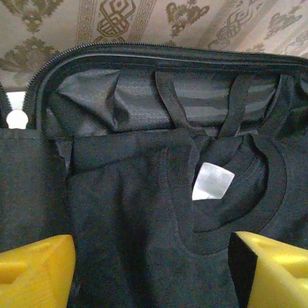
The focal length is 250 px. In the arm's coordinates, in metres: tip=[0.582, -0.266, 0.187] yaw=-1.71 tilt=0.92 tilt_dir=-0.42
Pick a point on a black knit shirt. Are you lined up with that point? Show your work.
Black knit shirt: pixel (133, 212)
Going straight down, the gripper lands at: (102, 255)
Error right in the picture ~ 0.020 m
Error up in the picture ~ 0.032 m
Picture right, in the arm's axes = (cos(yaw), sin(yaw)) = (cos(-1.71), sin(-1.71)) = (-0.139, -0.990)
Picture up, in the arm's axes = (-sin(yaw), cos(yaw)) = (0.990, -0.139)
Move = error right * picture right + error up * picture up = 0.020 * (-0.139, -0.990) + 0.032 * (0.990, -0.139) = (0.029, -0.024) m
New position = tip + move = (0.582, -0.266) + (0.029, -0.024) = (0.611, -0.290) m
Length of the move = sqrt(0.029**2 + (-0.024)**2) = 0.038 m
Lined up (within 0.02 m)? 0.038 >= 0.02, so no
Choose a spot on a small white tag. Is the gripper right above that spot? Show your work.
Small white tag: pixel (212, 180)
Going straight down, the gripper lands at: (102, 255)
Error right in the picture ~ 0.099 m
Error up in the picture ~ 0.066 m
Picture right, in the arm's axes = (cos(yaw), sin(yaw)) = (cos(-1.71), sin(-1.71)) = (-0.139, -0.990)
Picture up, in the arm's axes = (-sin(yaw), cos(yaw)) = (0.990, -0.139)
Move = error right * picture right + error up * picture up = 0.099 * (-0.139, -0.990) + 0.066 * (0.990, -0.139) = (0.052, -0.107) m
New position = tip + move = (0.582, -0.266) + (0.052, -0.107) = (0.634, -0.373) m
Length of the move = sqrt(0.052**2 + (-0.107)**2) = 0.119 m
Lined up (within 0.02 m)? 0.119 >= 0.02, so no
